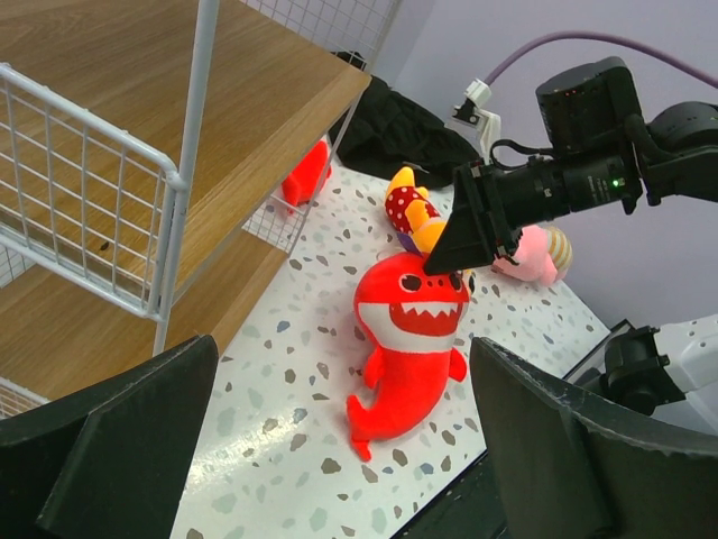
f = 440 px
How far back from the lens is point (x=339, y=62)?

14.7 inches

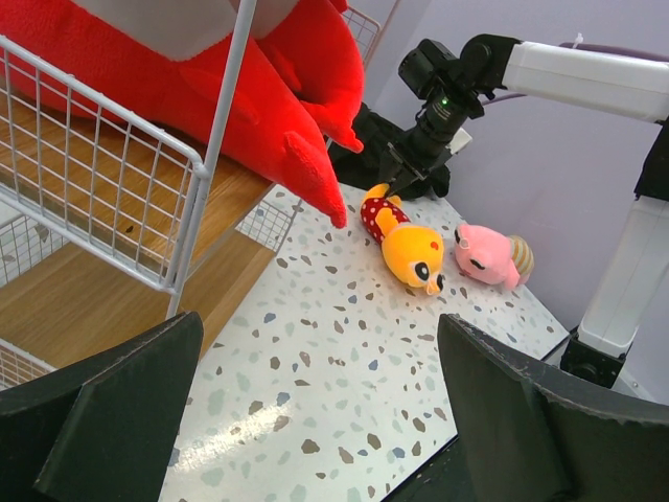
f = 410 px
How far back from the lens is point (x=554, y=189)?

31.7 inches

